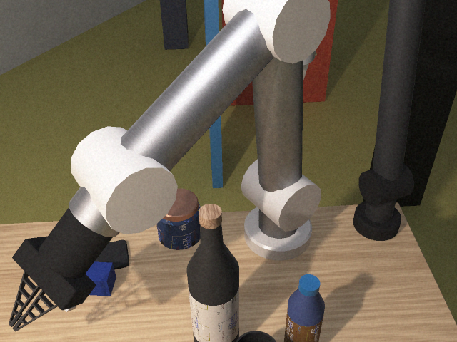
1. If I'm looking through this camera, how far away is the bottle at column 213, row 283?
68.9 cm
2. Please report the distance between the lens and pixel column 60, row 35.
341.0 cm
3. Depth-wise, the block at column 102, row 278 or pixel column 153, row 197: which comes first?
Pixel column 153, row 197
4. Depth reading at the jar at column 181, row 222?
94.5 cm
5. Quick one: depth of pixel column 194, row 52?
331.5 cm
